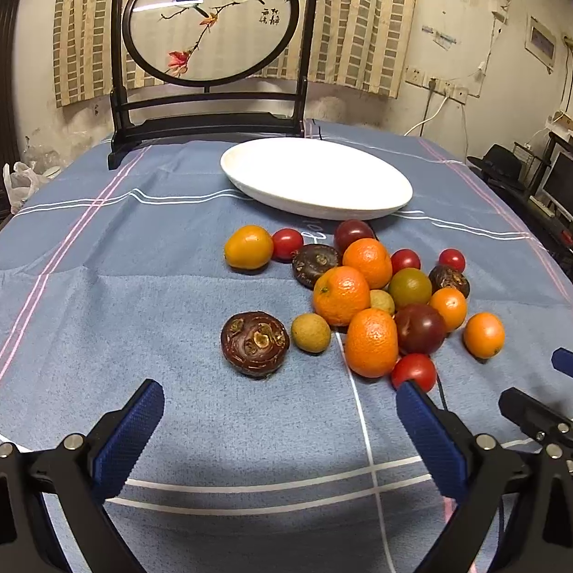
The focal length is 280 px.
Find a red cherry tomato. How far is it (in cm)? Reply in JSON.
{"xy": [287, 240], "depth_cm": 24.2}
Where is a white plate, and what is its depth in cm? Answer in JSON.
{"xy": [300, 175], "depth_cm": 37.1}
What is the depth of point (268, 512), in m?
0.120
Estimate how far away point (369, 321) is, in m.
0.164
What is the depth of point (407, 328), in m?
0.180
